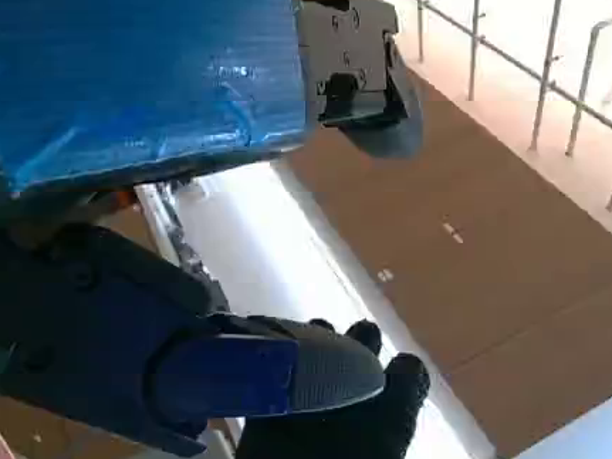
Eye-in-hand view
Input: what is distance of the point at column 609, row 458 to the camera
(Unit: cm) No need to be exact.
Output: 115 cm
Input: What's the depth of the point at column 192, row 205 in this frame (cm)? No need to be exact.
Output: 305 cm
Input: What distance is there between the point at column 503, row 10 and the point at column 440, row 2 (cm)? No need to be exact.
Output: 49 cm
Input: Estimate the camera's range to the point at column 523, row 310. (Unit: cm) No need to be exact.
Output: 205 cm
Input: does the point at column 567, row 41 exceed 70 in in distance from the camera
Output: yes
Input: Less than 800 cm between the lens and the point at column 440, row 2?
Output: yes
